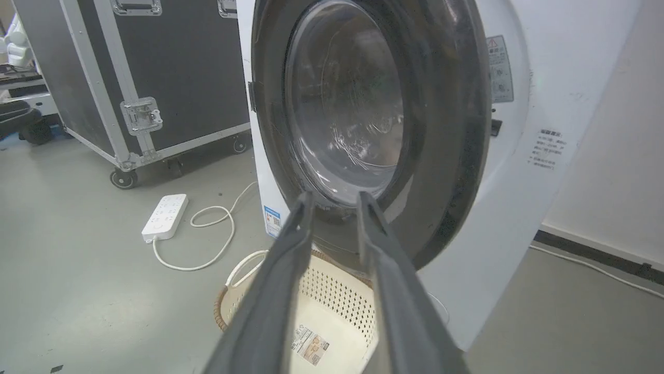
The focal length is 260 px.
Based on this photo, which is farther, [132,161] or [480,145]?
[132,161]

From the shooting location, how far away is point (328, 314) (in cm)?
60.9

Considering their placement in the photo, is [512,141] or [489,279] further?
[489,279]

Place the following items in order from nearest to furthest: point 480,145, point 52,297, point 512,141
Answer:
1. point 480,145
2. point 512,141
3. point 52,297

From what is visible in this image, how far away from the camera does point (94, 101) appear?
2.772 ft

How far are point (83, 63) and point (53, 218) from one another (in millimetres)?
616

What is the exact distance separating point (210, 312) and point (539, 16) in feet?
2.630

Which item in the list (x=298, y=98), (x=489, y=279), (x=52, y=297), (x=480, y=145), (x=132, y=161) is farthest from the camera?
(x=132, y=161)

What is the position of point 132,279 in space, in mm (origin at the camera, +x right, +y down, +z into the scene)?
(-561, 265, 699)

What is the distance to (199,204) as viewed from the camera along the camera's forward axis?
3.326 feet

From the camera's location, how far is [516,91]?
12.12 inches

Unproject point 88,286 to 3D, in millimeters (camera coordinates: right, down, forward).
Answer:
(-668, 281, 671)

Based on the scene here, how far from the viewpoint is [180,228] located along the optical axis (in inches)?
35.19

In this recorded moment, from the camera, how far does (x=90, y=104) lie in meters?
0.884

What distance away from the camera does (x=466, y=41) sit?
0.176m

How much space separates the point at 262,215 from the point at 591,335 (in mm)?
994

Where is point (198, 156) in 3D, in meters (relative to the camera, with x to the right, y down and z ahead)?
(-0.740, -0.162, 1.421)

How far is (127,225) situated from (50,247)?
232mm

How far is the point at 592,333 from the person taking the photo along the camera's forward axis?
56.7 cm

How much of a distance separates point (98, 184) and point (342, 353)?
132.6cm

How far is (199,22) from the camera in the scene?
1002 mm

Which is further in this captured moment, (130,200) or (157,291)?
(130,200)

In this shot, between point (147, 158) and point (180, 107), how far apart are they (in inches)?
9.76
